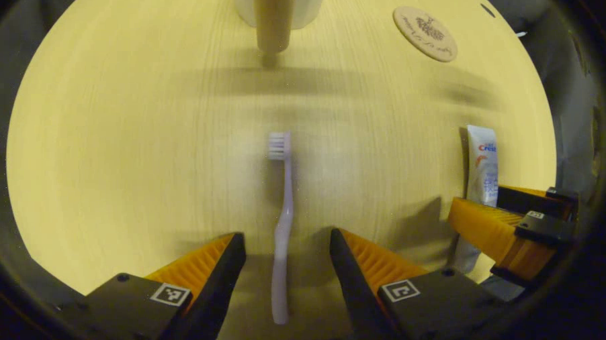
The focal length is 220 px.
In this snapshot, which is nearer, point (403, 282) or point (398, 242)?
point (403, 282)

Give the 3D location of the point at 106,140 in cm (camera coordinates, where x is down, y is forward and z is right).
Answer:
(-2.3, 12.3, -16.4)

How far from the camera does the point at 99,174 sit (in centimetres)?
12.2

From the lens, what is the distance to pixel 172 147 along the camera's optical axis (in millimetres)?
133

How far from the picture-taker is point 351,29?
15.5 cm

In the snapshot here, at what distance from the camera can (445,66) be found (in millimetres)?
173

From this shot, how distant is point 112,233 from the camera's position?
0.123 meters

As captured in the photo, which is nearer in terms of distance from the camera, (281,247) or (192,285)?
(192,285)

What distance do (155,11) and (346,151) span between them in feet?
0.845

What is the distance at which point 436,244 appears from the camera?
0.548 ft

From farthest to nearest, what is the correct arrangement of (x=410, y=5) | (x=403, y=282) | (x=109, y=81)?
(x=410, y=5) → (x=109, y=81) → (x=403, y=282)

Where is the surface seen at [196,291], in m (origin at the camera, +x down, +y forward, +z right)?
(0.065, 0.075, -0.046)

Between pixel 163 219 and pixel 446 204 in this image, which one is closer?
pixel 163 219

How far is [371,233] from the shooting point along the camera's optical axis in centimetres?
15.5

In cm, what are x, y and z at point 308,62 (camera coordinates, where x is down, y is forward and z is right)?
(-9.5, 14.8, 0.6)

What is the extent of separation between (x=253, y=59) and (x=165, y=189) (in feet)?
0.430

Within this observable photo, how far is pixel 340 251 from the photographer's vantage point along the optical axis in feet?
0.395

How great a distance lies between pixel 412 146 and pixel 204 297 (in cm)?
18.0

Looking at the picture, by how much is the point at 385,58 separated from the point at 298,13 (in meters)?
0.088

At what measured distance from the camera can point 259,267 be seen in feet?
0.468

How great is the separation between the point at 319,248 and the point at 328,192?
0.048 metres

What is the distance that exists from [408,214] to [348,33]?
18.5 cm

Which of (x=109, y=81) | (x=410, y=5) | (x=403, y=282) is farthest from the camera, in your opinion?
(x=410, y=5)
